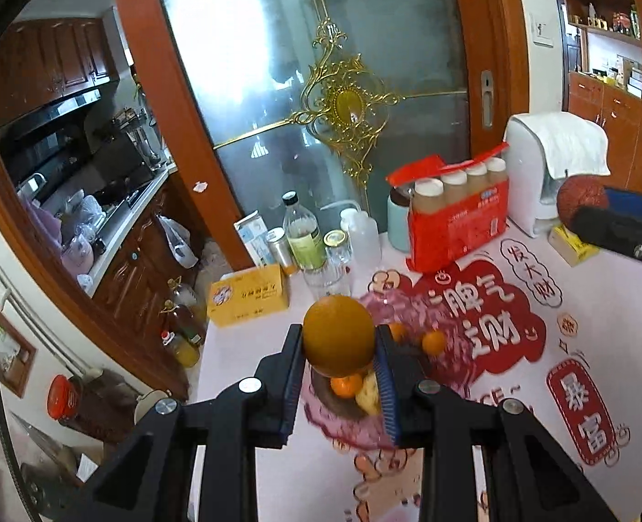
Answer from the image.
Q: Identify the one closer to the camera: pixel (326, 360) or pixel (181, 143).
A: pixel (326, 360)
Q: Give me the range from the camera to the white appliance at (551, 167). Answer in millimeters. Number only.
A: 388
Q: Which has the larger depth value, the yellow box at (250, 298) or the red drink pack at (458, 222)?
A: yellow box
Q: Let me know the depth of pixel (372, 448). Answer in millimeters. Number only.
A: 296
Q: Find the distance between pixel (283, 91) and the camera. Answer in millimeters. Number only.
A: 498
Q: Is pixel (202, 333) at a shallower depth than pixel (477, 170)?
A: no
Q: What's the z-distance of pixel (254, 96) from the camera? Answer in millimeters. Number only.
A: 496
